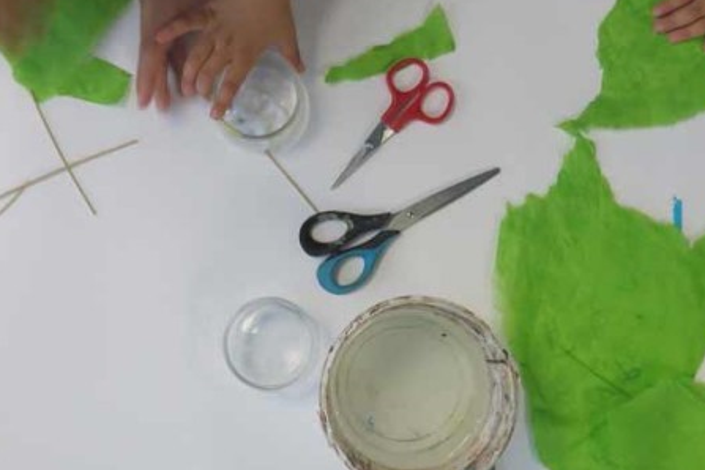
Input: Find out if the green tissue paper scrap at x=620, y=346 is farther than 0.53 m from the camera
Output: yes
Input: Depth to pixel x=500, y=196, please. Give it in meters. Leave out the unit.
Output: 1.067
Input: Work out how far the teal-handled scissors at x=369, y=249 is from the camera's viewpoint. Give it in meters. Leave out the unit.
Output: 1.061
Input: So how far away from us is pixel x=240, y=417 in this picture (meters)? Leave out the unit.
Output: 1.059
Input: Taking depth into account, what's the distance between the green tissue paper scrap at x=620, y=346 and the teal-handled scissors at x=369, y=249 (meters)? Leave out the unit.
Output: 0.206
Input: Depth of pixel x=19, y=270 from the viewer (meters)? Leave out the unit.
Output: 1.073
